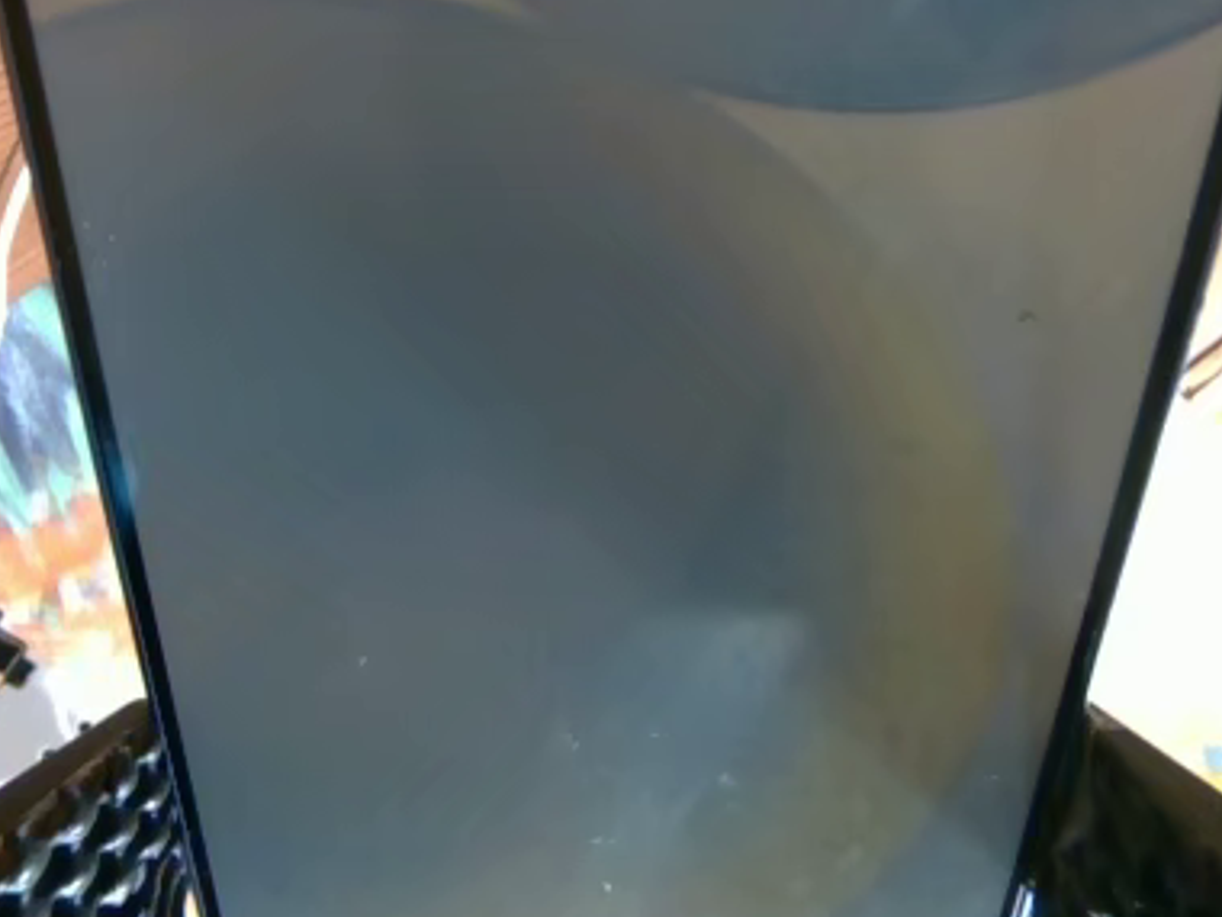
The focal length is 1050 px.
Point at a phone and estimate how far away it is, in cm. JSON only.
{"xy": [631, 146], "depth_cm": 7.0}
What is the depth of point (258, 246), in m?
0.073
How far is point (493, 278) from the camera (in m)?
0.074
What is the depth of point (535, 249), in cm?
7.3
